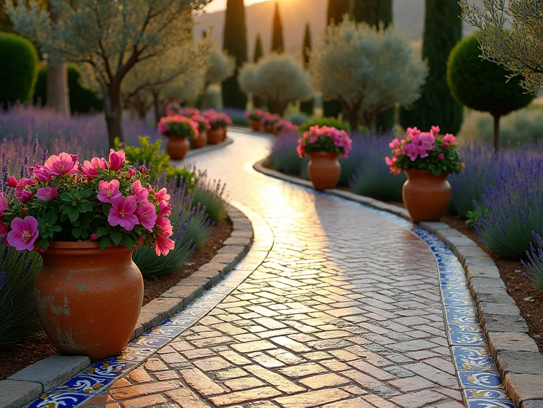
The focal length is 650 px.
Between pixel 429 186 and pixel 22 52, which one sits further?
pixel 22 52

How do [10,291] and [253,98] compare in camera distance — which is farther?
[253,98]

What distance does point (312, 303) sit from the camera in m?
5.47

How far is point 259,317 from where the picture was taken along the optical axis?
5.07m

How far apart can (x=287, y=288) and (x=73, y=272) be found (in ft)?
8.07

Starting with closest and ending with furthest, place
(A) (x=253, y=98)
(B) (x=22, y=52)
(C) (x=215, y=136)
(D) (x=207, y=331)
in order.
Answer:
1. (D) (x=207, y=331)
2. (B) (x=22, y=52)
3. (C) (x=215, y=136)
4. (A) (x=253, y=98)

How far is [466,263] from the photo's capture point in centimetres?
659

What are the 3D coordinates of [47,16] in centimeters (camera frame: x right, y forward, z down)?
(-406, 1181, -339)

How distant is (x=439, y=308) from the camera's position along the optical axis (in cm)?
534

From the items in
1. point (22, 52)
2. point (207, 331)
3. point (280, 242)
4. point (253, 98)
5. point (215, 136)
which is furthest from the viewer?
point (253, 98)

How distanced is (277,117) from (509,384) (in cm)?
2709

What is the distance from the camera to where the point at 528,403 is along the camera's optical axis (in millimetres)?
3315

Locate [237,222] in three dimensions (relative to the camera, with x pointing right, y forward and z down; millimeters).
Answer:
(-478, 9099, 263)

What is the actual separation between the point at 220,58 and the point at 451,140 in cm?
3082

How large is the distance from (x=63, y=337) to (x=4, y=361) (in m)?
0.39

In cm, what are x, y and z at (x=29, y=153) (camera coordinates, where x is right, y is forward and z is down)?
(-266, 716, -56)

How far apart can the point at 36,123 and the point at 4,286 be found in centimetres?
1048

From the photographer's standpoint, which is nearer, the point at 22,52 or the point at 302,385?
the point at 302,385

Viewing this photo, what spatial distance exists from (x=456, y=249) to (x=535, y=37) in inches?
99.1

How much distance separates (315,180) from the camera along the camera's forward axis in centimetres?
1284

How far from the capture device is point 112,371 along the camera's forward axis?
397 centimetres

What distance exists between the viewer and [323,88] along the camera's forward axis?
19238mm

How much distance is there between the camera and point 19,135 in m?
12.7
